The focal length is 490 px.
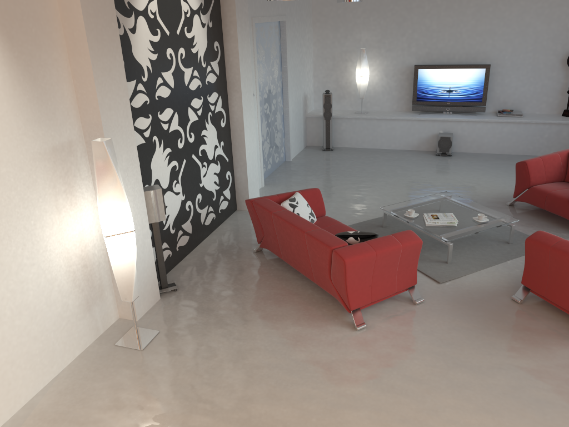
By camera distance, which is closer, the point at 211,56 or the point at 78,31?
the point at 78,31

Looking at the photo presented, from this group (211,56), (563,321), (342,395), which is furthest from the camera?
(211,56)

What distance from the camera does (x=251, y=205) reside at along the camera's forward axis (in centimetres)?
536

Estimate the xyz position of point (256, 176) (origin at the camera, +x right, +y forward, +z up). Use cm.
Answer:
(-41, 716, 54)

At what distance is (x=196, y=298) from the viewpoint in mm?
4910

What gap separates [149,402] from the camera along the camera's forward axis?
11.8 feet

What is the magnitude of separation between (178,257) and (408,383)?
2.97m

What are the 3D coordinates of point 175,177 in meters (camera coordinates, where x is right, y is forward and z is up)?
(-1.19, 5.40, 0.40)

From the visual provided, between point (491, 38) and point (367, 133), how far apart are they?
110 inches

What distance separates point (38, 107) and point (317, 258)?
2555 millimetres

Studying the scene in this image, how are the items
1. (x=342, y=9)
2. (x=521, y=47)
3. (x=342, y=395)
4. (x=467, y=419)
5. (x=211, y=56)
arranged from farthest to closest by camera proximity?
(x=342, y=9), (x=521, y=47), (x=211, y=56), (x=342, y=395), (x=467, y=419)

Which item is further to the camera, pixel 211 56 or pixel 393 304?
pixel 211 56

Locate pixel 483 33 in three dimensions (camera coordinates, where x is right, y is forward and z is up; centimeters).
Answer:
(366, 908, 331)

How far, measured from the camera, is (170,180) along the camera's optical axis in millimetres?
5310

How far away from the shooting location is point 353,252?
13.6 feet

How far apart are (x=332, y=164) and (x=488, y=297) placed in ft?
15.4

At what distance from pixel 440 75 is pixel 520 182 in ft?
11.8

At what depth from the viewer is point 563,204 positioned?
596 cm

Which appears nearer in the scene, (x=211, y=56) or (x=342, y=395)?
(x=342, y=395)

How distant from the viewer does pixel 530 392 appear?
3.55m

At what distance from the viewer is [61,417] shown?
3.50 metres

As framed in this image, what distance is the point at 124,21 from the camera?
4.35 m

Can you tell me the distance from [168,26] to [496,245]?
4.34m
